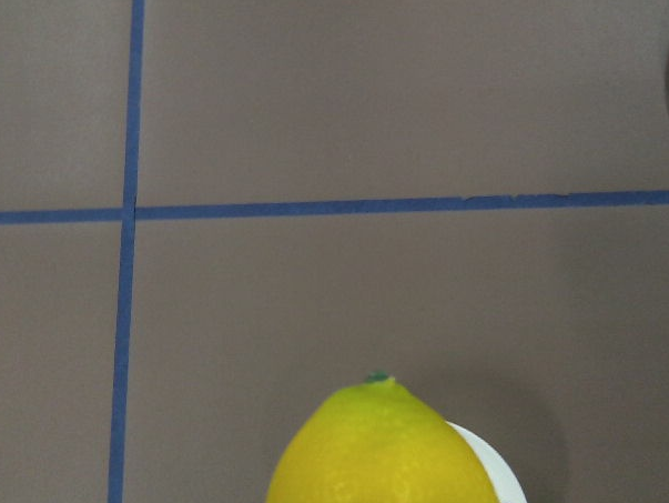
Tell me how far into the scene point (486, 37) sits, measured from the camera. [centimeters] Roughly 37.1 centimeters
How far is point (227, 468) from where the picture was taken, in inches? Roughly 13.5 inches
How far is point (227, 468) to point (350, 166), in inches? Roughly 8.7 inches
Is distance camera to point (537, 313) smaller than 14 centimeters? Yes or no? No
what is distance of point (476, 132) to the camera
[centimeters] Roughly 36.1 centimeters
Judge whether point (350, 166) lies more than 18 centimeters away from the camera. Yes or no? Yes
